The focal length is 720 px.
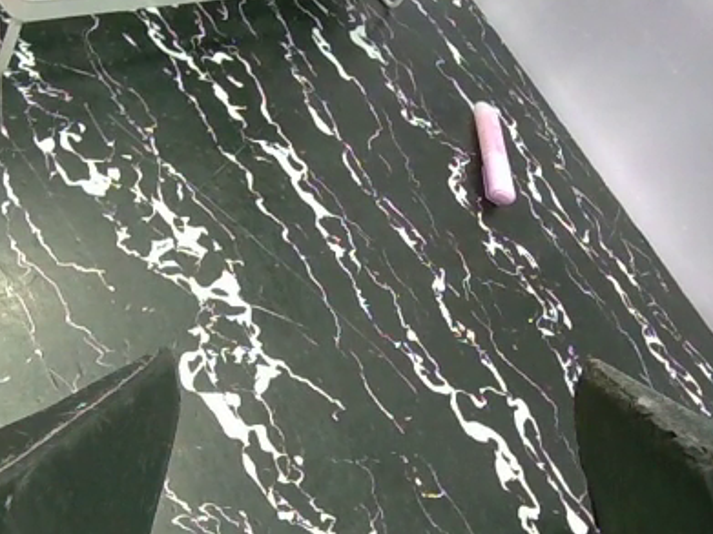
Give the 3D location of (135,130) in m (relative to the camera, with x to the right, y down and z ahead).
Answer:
(-0.121, -0.075, 0.399)

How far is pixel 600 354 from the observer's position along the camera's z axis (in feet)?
1.811

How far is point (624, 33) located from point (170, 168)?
0.525 meters

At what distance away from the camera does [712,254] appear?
70.4 centimetres

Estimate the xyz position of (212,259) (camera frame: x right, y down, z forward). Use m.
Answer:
(-0.076, -0.004, 0.381)

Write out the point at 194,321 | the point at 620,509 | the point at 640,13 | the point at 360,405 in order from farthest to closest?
1. the point at 640,13
2. the point at 360,405
3. the point at 194,321
4. the point at 620,509

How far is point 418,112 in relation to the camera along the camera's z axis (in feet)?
1.925

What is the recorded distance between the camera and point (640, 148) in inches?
28.70

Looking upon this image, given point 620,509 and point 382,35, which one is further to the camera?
point 382,35

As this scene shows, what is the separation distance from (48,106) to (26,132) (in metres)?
0.023

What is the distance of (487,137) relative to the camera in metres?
0.607

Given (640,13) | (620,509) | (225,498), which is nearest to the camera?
(620,509)

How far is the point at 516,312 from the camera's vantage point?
20.29 inches

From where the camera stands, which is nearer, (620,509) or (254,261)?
(620,509)

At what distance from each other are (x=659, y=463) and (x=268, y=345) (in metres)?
0.286

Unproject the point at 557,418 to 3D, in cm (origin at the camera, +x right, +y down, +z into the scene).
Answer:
(13.6, 10.3, 47.7)

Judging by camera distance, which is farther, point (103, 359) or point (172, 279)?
point (172, 279)

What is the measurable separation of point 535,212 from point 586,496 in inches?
9.96

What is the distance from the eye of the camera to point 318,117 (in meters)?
0.501

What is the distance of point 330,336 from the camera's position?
0.399m

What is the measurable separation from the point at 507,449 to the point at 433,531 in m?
0.088

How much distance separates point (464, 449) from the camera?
1.353 ft

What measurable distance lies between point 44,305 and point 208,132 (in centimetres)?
16.0
